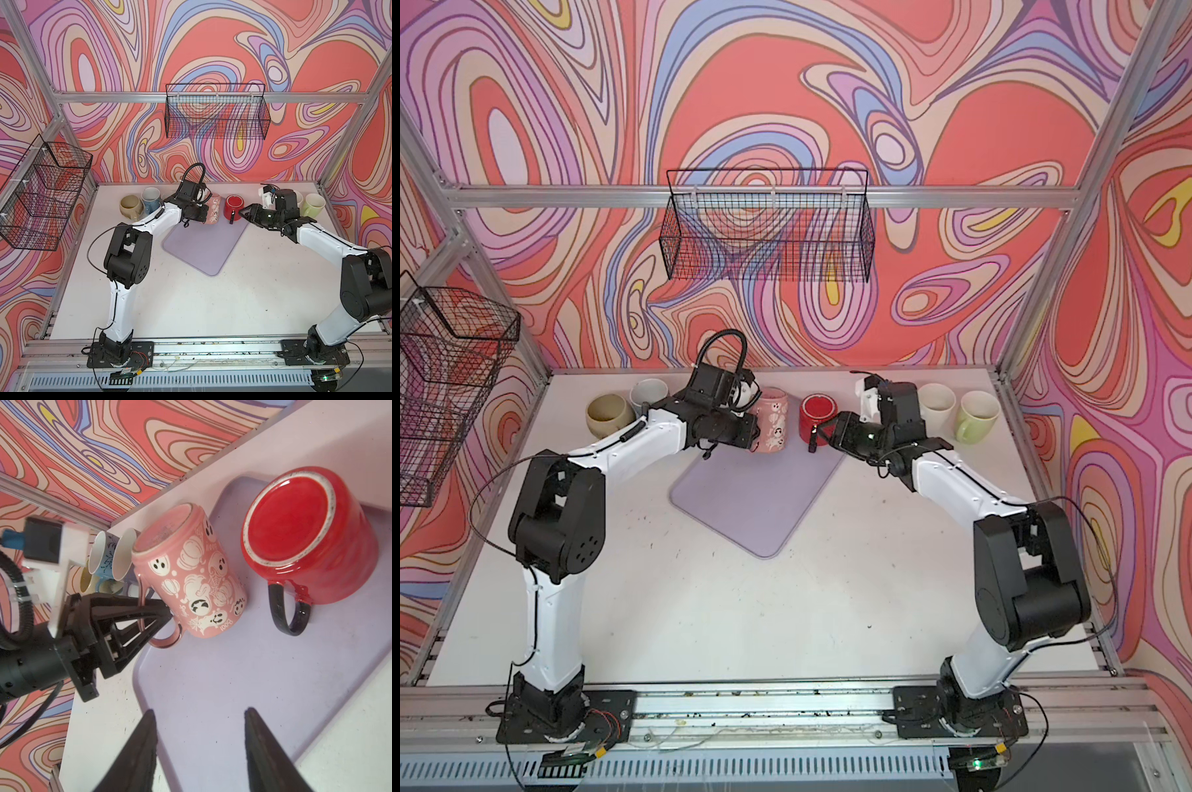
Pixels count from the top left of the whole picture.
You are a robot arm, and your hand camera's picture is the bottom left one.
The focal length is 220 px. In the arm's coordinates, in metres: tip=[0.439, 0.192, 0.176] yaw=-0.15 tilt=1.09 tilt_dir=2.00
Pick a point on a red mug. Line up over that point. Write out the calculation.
Red mug: pixel (312, 535)
Spot straight below the gripper: (319, 701)
Gap right in the picture ~ 0.042 m (measured parallel to the ground, though from here the point appears left of the landing spot)
Gap up in the picture ~ 0.100 m
Picture right, in the arm's axes = (cos(yaw), sin(yaw)) = (cos(-0.15), sin(-0.15)) = (0.989, -0.149)
Picture up, in the arm's axes = (-sin(yaw), cos(yaw)) = (0.149, 0.989)
Move = gap right * picture right + gap up * picture up = 0.042 * (0.989, -0.149) + 0.100 * (0.149, 0.989) = (0.056, 0.093) m
Goal = tip + move = (0.439, 0.192) + (0.056, 0.093) = (0.495, 0.285) m
Distance to move = sqrt(0.056**2 + 0.093**2) = 0.109 m
Lined up already (within 0.02 m)? 0.109 >= 0.02, so no
